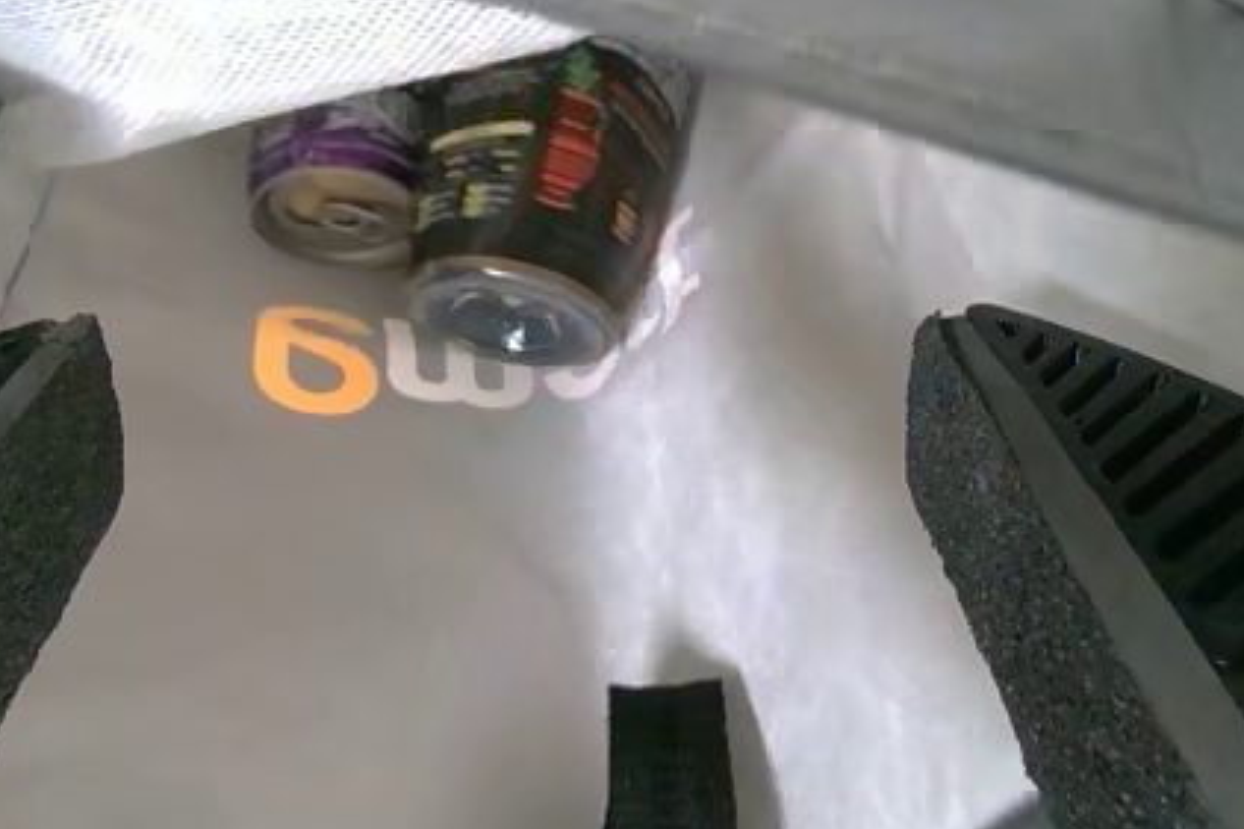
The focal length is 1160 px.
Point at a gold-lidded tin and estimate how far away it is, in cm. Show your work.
Location: (558, 151)
Edges: (419, 175), (666, 219)
Span in pixels = sqrt((666 - 419)^2 + (219 - 175)^2) = 251 px
True span ≈ 7.2 cm
Depth = focal length * true span / span in pixels = 1160 * 7.2 / 251 = 33.3 cm
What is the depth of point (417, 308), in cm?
33.4
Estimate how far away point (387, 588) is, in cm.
30.2
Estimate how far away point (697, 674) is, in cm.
29.4
